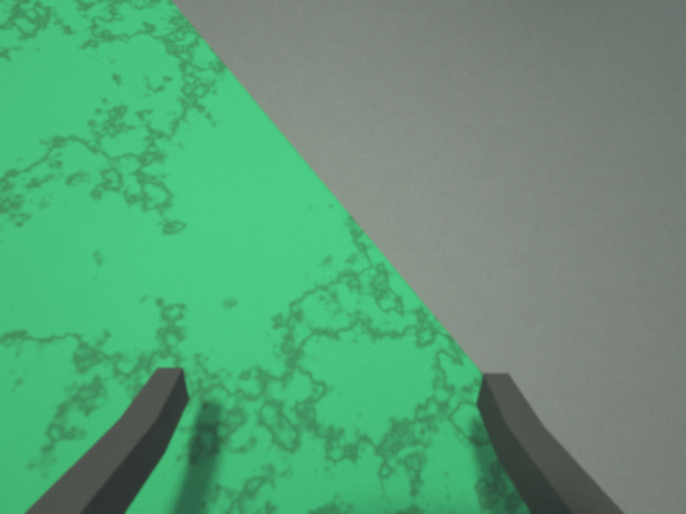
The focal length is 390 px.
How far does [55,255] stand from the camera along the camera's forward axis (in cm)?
16.7

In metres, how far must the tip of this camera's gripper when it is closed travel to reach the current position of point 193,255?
0.093

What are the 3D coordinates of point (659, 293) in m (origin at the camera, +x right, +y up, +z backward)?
(1.005, -0.117, -1.233)

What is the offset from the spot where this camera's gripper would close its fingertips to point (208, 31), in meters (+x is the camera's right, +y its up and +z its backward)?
(-0.460, 0.820, -1.209)

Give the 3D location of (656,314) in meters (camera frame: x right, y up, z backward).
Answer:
(0.965, -0.177, -1.196)

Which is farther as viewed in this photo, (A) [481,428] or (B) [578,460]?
(B) [578,460]

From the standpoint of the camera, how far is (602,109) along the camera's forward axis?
5.204 ft

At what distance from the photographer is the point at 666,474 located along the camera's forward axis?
985 millimetres

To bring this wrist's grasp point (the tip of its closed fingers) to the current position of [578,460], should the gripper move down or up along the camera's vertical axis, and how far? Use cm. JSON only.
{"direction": "down", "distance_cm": 46.0}

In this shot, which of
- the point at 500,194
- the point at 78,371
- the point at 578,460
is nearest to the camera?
the point at 78,371

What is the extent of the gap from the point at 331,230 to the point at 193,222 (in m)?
0.067

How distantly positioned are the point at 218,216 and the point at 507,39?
1902mm

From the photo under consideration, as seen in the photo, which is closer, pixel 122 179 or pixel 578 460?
pixel 122 179

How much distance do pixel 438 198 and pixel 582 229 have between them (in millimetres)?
503

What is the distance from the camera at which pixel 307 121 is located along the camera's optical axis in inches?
49.30

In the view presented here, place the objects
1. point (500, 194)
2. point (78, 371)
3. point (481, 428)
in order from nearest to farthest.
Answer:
point (78, 371), point (481, 428), point (500, 194)

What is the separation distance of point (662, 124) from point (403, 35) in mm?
1147

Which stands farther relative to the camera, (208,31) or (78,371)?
(208,31)

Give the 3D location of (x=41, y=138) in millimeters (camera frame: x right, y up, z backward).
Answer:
(-147, 58, -189)

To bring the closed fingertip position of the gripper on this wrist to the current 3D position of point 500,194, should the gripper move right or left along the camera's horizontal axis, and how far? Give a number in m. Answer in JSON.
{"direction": "right", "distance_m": 0.521}

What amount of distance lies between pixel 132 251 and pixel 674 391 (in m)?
1.431

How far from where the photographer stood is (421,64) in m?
1.484

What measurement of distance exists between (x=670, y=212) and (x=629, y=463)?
92.4 centimetres

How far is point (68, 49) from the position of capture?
215 millimetres

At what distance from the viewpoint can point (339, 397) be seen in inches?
6.48

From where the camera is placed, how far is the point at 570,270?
120.4cm

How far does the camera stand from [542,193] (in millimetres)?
1320
